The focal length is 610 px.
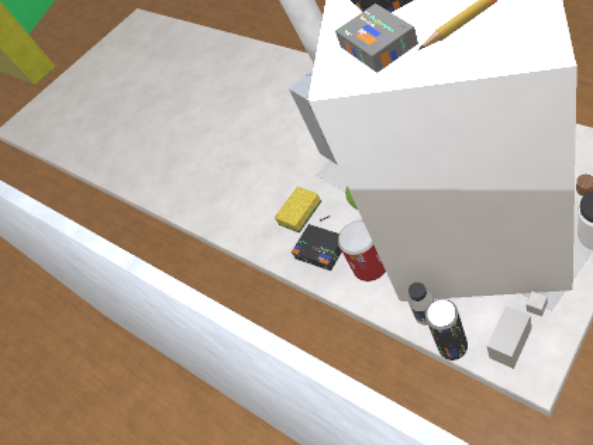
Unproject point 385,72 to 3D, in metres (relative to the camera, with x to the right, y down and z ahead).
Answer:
(0.108, -0.182, 0.727)

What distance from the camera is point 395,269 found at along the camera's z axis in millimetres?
1049

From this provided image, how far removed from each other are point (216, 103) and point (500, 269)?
3.130 feet

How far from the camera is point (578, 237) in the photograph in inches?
42.32

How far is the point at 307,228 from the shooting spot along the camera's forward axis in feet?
4.21

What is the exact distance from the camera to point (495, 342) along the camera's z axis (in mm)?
980

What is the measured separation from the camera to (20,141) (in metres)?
1.85

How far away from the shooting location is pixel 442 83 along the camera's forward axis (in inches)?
26.89

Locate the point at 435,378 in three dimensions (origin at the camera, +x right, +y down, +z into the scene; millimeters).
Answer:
(435, 483, 1881)

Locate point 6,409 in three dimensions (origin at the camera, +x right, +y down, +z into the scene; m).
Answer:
(-0.999, 0.651, 2.399)

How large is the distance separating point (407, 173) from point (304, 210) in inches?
19.80

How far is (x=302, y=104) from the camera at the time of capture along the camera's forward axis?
128.2 centimetres

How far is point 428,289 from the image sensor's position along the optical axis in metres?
1.09

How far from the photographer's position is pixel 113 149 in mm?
1694
